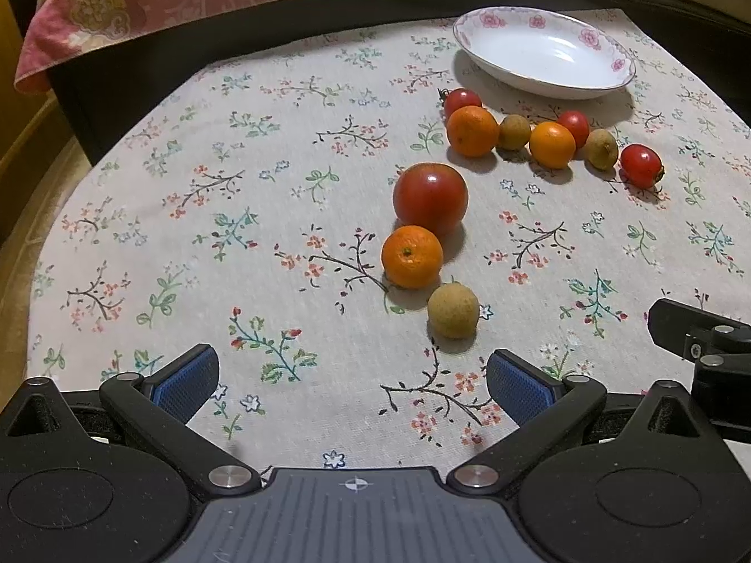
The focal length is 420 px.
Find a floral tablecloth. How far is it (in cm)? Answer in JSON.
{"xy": [245, 192], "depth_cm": 27.3}
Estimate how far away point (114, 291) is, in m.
0.23
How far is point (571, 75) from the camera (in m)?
0.33
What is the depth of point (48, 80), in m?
0.38
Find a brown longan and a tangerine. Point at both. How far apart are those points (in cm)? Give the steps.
Brown longan: pixel (453, 310), depth ≈ 18.8 cm
Tangerine: pixel (411, 257), depth ≈ 20.2 cm
Gap across the image ≈ 3.0 cm
Depth gap = 20.2 − 18.8 = 1.4 cm
Total distance = √(gap across the image² + depth gap²) = √(3.0² + 1.4²) = 3.3 cm
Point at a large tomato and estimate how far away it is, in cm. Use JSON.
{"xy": [430, 198], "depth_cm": 21.3}
